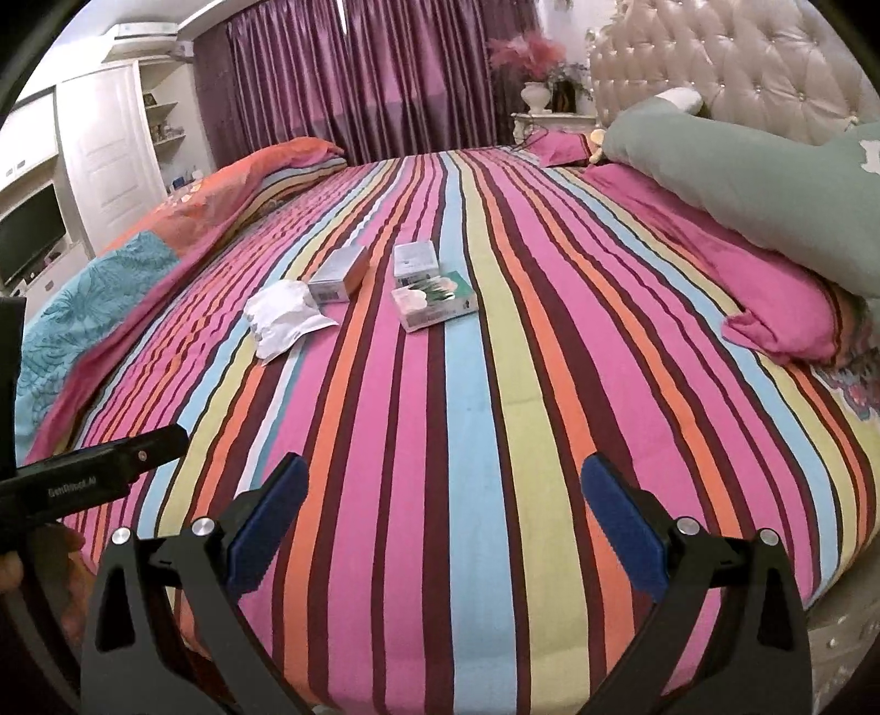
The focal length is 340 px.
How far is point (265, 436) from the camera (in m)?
0.233
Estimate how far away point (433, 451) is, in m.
0.209
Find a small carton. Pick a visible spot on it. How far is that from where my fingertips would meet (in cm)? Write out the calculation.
Where the fingertips would meet: at (448, 455), depth ≈ 12.9 cm
Small carton: at (429, 301), depth ≈ 29.7 cm
Forward = object depth - fingertip depth = 29.7 - 12.9 = 16.8 cm
Right of the fingertips ≈ -1.6 cm
Down from the fingertips ≈ -9.0 cm
Distance = sqrt(forward^2 + right^2 + down^2) = sqrt(16.8^2 + (-1.6)^2 + (-9.0)^2) = 19.1 cm
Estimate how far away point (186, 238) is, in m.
0.540
